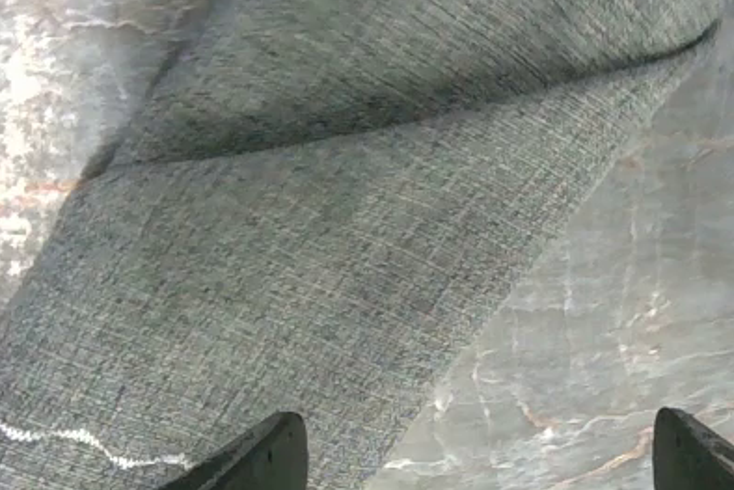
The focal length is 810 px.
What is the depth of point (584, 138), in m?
0.18
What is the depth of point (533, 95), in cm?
17.1
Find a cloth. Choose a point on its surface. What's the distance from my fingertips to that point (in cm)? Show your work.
Where the fingertips would meet: at (475, 431), depth ≈ 14.9 cm
Cloth: at (394, 114), depth ≈ 16.6 cm
Ahead = object depth − fingertip depth = 16.6 − 14.9 = 1.7 cm
Right of the fingertips ≈ -1.7 cm
Down from the fingertips ≈ -6.3 cm
Straight-line distance = √(ahead² + right² + down²) = √(1.7² + (-1.7)² + (-6.3)²) = 6.7 cm
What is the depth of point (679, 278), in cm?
22.5
